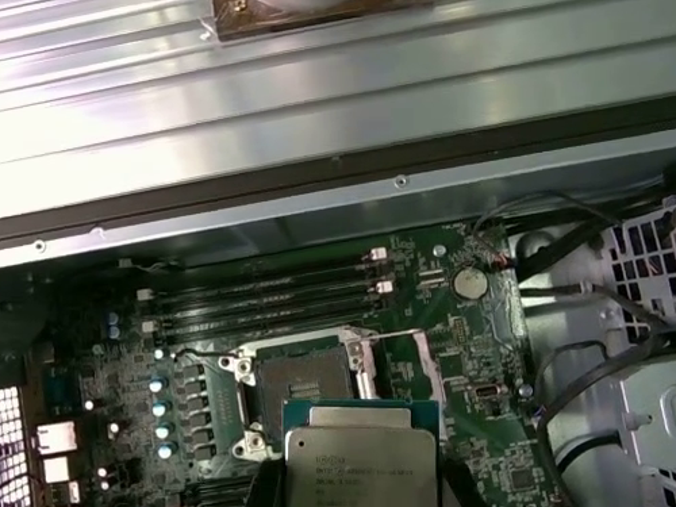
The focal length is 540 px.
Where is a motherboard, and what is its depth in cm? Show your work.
Location: (173, 373)
Endpoints: (48, 423), (529, 372)
Apparent span = sqrt((529 - 48)^2 + (423 - 372)^2) = 484 px
Real span: about 29.4 cm
Depth = focal length * real span / apparent span = 540 * 29.4 / 484 = 32.8 cm
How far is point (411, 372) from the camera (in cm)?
33.3
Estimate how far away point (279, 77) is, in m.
0.383
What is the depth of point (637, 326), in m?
0.316
